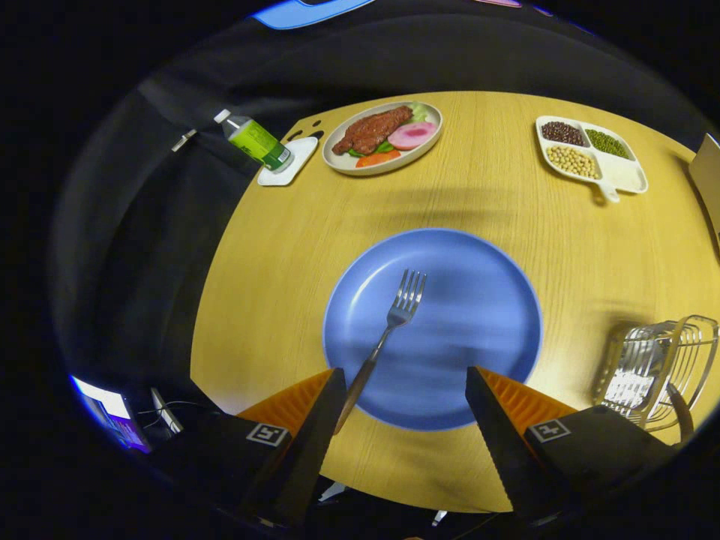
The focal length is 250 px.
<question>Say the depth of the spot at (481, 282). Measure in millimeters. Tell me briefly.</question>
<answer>Looks like 204mm.</answer>
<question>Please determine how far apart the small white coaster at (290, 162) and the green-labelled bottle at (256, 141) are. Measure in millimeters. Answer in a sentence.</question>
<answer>I get 97mm.</answer>
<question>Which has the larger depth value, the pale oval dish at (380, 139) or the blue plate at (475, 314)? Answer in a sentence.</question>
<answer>It would be the pale oval dish.</answer>
